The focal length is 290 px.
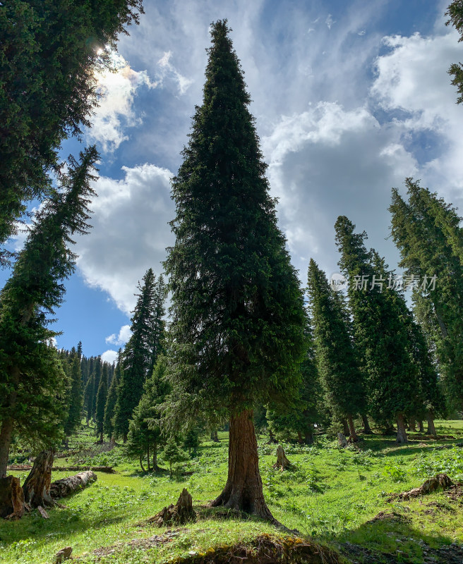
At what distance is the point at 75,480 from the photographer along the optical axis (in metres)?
16.8

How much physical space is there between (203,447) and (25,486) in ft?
86.1

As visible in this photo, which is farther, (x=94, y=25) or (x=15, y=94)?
(x=94, y=25)

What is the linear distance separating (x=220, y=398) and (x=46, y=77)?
32.9 ft

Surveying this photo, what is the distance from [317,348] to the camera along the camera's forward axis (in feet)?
105

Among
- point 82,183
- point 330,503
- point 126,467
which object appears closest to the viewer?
point 330,503

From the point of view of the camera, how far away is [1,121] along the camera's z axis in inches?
253

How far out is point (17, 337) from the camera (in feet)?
47.7

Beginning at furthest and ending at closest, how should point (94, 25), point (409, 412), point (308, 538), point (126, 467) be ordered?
1. point (126, 467)
2. point (409, 412)
3. point (94, 25)
4. point (308, 538)

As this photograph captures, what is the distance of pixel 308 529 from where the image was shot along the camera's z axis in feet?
28.1

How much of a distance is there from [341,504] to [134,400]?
27.8m

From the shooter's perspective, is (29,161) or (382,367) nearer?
(29,161)

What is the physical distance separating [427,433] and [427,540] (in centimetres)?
2684

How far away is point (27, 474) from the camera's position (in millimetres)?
22891

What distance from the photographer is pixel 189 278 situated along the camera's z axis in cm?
1130

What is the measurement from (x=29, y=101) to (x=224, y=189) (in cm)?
685

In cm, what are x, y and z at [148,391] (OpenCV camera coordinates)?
(-738, 976, 2584)

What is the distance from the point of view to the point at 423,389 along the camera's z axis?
25578 millimetres

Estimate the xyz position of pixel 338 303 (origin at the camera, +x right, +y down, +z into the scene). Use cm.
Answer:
(1237, 249, 3362)

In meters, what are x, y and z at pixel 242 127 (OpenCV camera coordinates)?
(0.48, -6.81, 12.84)

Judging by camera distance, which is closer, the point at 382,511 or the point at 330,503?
the point at 382,511

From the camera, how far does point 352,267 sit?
1154 inches

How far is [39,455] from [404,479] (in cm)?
1665
